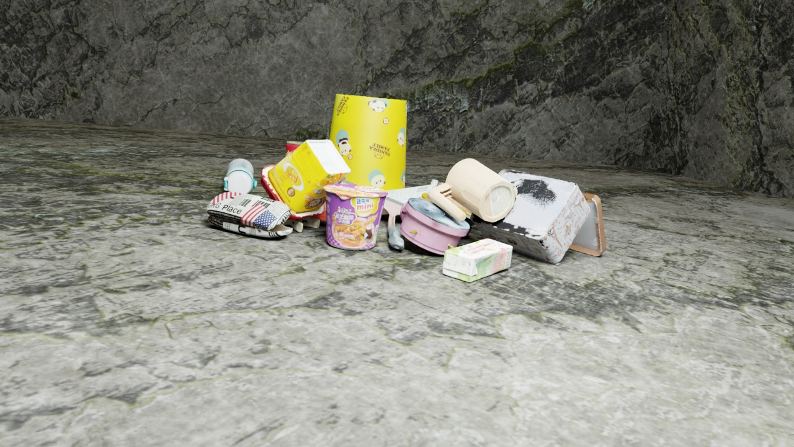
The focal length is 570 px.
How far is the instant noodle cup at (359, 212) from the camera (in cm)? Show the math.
Edge pixels: (354, 184), (354, 250)
Actual span parallel to the image plane ≈ 11.3 cm
Apparent span = 250 − 184 = 66 px
Distance from the camera = focal length × actual span / apparent span = 570 × 11.3 / 66 = 97.6 cm
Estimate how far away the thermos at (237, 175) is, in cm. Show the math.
Edge pixels: (239, 158), (239, 192)
Actual span parallel to the image plane ≈ 8.4 cm
Apparent span = 192 − 158 = 34 px
Distance from the camera = focal length × actual span / apparent span = 570 × 8.4 / 34 = 140.8 cm
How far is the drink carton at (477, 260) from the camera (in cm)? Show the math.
Edge pixels: (442, 270), (512, 250)
Actual span parallel to the image plane ≈ 11.4 cm
Apparent span = √((512 − 442)² + (270 − 250)²) = 73 px
Distance from the camera = focal length × actual span / apparent span = 570 × 11.4 / 73 = 89.0 cm
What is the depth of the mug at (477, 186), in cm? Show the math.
Edge pixels: (447, 175), (506, 216)
Actual span parallel to the image plane ≈ 12.8 cm
Apparent span = √((506 − 447)² + (216 − 175)²) = 72 px
Distance from the camera = focal length × actual span / apparent span = 570 × 12.8 / 72 = 101.3 cm
